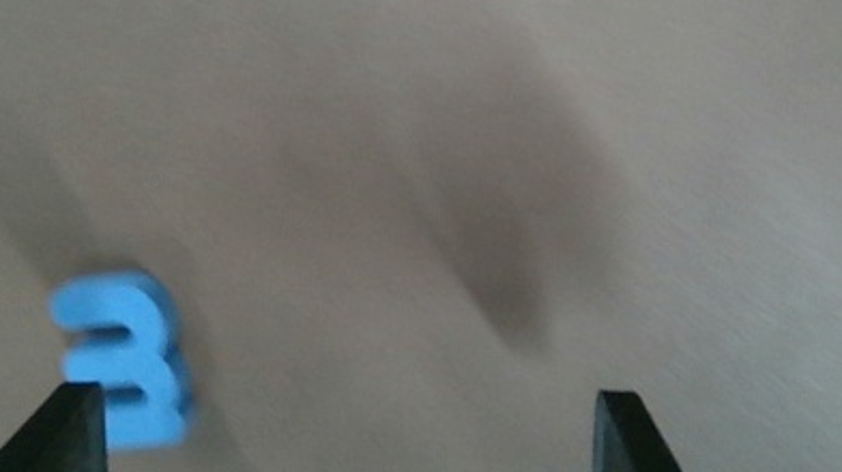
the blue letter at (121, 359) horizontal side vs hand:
left
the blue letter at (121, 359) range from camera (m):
0.179
